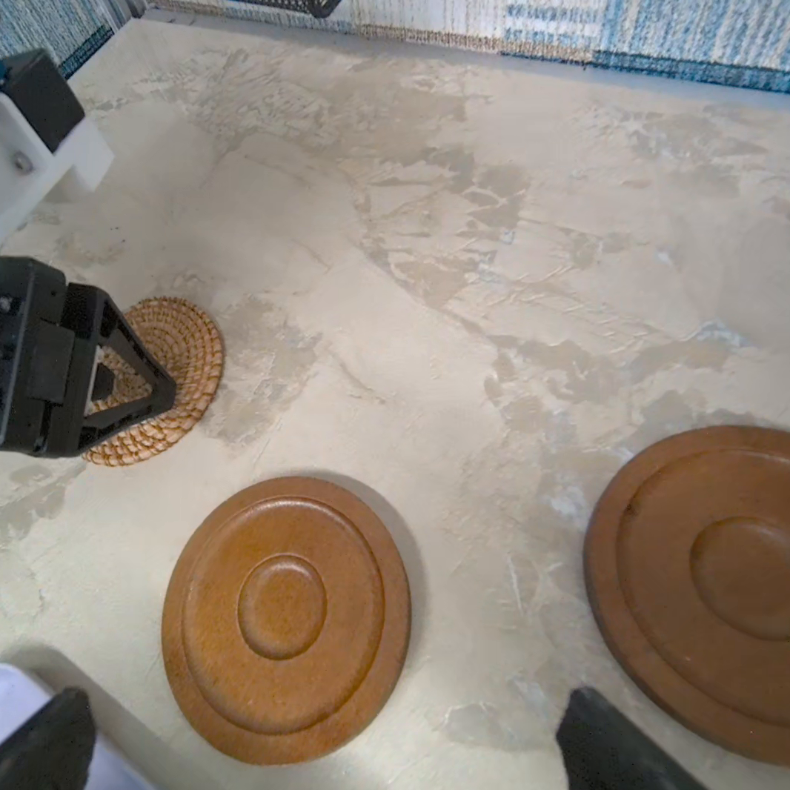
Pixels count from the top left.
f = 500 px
Query: Measure the gap from the fingertips to the larger brown round coaster near <782, 594>.
Result: The larger brown round coaster near <782, 594> lies roughly 178 millimeters from the fingertips.
Query: What's the distance between the gripper's fingertips and the smaller brown coaster near <174, 328>?
Result: The smaller brown coaster near <174, 328> lies roughly 254 millimeters from the fingertips.
